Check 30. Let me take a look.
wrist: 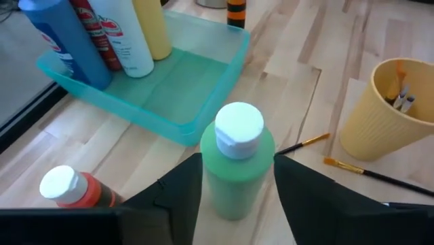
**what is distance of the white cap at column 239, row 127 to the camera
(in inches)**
~4.6 inches

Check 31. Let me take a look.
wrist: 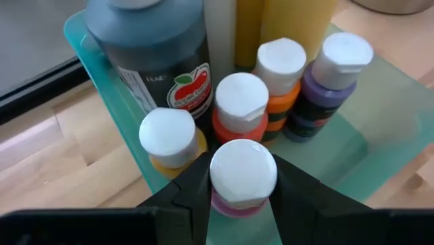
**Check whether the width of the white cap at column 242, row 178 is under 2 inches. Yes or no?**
Yes

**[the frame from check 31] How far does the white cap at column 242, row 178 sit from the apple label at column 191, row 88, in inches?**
~2.1 inches

